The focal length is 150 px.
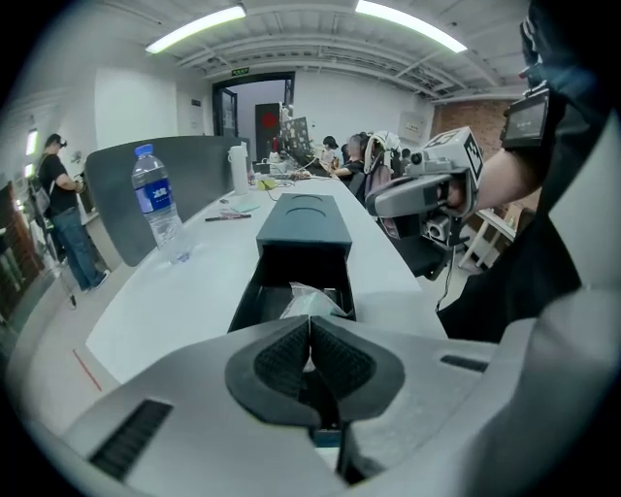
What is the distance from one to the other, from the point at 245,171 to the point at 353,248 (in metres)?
0.565

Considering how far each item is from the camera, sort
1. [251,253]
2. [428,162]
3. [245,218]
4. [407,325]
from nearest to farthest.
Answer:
[428,162] < [407,325] < [251,253] < [245,218]

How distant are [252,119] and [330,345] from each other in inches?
165.31

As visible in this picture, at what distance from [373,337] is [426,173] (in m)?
0.219

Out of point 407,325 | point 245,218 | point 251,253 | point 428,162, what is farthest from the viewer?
point 245,218

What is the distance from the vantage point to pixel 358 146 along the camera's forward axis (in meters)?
1.205

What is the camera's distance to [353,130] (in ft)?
8.513

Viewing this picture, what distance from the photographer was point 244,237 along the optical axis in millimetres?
333

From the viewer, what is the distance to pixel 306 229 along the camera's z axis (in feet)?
0.797

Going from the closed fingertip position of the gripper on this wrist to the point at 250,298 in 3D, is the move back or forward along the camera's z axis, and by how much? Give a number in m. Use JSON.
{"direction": "forward", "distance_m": 0.063}

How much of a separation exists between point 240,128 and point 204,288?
4150 millimetres

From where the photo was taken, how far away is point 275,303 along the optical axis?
20.1 cm

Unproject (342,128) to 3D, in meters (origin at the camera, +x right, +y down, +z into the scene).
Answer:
(0.686, -2.540, 2.591)

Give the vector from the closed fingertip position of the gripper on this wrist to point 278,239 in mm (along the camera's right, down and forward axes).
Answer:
(-55, -65, 107)

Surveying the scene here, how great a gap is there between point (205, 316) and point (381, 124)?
4.007m

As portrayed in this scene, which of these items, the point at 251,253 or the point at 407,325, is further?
the point at 251,253

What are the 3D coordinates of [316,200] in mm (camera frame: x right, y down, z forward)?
(18, -121, 368)

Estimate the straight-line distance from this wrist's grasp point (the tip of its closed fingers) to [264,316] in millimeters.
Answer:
110

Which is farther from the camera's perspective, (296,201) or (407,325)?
(296,201)

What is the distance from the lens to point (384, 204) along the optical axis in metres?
0.138

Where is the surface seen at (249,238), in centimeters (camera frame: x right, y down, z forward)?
(-14.2, -2.1, 33.0)

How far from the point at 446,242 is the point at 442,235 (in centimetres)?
1.7

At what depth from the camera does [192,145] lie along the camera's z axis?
30.7 cm

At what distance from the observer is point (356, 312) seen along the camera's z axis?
0.641ft

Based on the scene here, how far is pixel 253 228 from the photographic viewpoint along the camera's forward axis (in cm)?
36.9

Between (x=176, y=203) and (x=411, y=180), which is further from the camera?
(x=176, y=203)

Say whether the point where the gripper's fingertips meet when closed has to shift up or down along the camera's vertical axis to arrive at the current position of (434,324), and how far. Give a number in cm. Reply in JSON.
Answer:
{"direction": "down", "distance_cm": 6.8}
